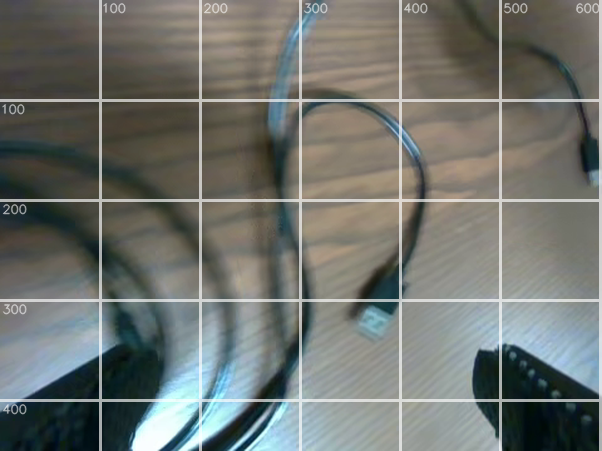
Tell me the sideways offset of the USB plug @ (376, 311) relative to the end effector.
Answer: From here, 2.9 centimetres to the right.
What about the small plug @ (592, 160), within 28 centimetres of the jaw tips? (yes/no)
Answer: No.
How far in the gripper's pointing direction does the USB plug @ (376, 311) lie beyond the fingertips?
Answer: 9.0 centimetres in the pointing direction.
